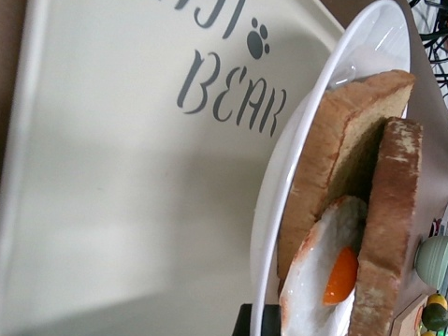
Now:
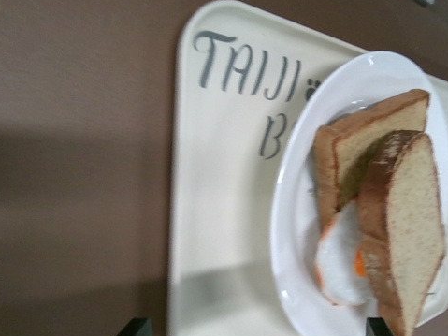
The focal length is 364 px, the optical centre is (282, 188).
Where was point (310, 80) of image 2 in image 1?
[254, 21]
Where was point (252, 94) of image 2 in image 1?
[176, 7]
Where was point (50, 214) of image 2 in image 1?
out of view
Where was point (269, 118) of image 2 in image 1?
[198, 54]
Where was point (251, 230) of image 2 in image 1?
[151, 218]
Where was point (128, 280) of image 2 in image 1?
out of view
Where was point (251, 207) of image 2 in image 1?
[155, 181]
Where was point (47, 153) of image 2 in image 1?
out of view
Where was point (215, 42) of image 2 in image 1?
out of view
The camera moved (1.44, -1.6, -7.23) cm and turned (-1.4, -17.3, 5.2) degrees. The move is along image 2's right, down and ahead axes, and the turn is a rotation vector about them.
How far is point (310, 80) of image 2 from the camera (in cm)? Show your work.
Match in image 1: (254, 21)
Lens distortion: small
Without the rotation = (254, 21) rotated by (1.4, 17.3, -5.2) degrees = (349, 5)
Disparity in y = 5 − 80 = -75 px
Pixels from centre = 5 − 188 = -183 px
Depth = (focal length × move down − pixels from centre × move ahead) ÷ disparity = (364 × (-1.6) − (-183) × (-7.23)) ÷ (-75) = (-582.4 − 1323.09) ÷ (-75) = -1905.49 ÷ (-75) = 25.4 cm
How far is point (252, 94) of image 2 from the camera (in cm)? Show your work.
Match in image 1: (176, 7)
Lens distortion: small
Without the rotation = (176, 7) rotated by (1.4, 17.3, -5.2) degrees = (272, 10)
Disparity in y = 10 − 94 = -84 px
Pixels from centre = 10 − 188 = -178 px
Depth = (focal length × move down − pixels from centre × move ahead) ÷ disparity = (364 × (-1.6) − (-178) × (-7.23)) ÷ (-84) = (-582.4 − 1286.94) ÷ (-84) = -1869.34 ÷ (-84) = 22.3 cm
